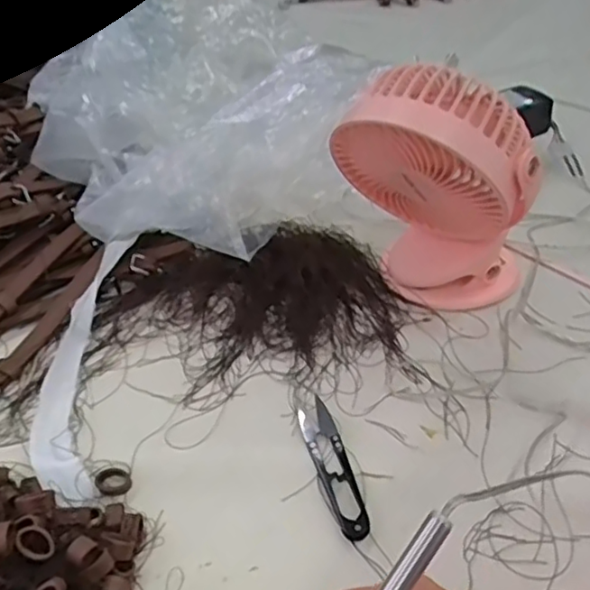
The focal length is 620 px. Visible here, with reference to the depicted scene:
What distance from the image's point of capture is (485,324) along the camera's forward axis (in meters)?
0.486

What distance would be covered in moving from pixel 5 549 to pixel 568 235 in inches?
20.45

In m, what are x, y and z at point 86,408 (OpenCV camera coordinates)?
(-0.147, 0.079, 0.437)

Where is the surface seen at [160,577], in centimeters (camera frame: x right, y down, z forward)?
(-7.6, 16.0, 35.1)

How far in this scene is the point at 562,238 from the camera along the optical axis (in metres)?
0.593

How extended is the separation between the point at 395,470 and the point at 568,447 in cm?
11.9

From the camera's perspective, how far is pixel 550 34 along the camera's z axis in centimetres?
91.1

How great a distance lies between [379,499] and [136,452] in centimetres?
15.9

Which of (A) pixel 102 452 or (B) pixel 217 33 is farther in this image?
(B) pixel 217 33

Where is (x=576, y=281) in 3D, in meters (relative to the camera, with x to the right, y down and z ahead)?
(0.237, -0.011, 0.526)

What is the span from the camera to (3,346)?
1.561 feet

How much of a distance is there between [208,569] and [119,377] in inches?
6.29

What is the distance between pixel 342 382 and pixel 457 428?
0.283ft

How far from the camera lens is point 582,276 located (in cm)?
52.9

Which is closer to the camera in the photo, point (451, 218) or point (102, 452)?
point (102, 452)

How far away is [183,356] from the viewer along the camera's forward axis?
18.37 inches

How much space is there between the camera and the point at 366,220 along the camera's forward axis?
0.590 metres

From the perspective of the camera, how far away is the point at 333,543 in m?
0.367

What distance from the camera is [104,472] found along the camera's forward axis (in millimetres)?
391

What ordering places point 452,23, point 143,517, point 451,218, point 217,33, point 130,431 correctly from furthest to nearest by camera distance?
point 452,23 → point 217,33 → point 451,218 → point 130,431 → point 143,517

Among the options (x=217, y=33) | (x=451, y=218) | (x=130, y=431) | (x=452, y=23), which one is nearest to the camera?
(x=130, y=431)

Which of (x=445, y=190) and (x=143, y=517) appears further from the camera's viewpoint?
(x=445, y=190)

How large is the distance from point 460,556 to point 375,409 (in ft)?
0.362
